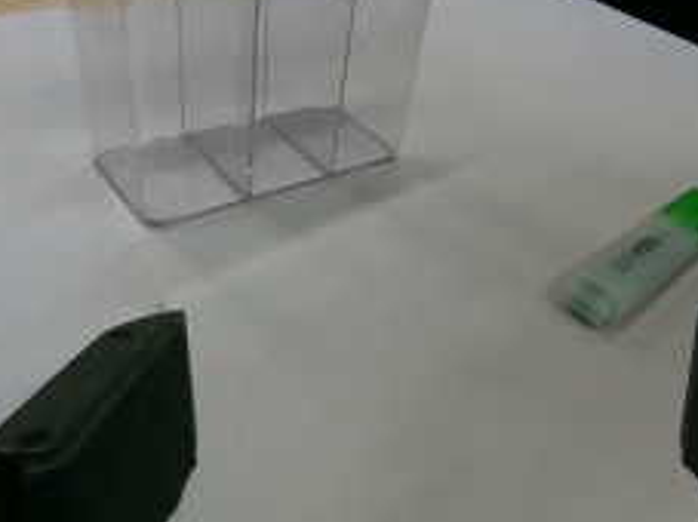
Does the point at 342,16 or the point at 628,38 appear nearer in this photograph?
the point at 342,16

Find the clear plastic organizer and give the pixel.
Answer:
(244, 62)

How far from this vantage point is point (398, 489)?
0.591 ft

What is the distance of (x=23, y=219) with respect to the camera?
251 millimetres

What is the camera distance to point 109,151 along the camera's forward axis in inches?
10.23

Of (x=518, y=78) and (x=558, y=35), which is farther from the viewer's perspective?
(x=558, y=35)

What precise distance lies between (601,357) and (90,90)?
211mm

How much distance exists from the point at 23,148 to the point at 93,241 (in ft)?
0.233

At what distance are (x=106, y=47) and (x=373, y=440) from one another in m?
0.153

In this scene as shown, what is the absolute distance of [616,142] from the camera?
1.216 ft

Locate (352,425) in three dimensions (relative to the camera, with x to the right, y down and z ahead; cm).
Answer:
(0.1, 4.9, 19.6)

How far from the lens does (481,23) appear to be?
19.46 inches

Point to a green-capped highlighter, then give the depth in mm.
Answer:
(641, 256), 259 mm

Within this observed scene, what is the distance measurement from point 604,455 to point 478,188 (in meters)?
0.148

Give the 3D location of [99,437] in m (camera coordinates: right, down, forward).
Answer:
(-0.026, 0.019, 0.070)

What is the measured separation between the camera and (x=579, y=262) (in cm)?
27.5

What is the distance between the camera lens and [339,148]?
291mm

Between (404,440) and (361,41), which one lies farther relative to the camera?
(361,41)

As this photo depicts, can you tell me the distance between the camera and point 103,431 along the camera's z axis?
0.071m
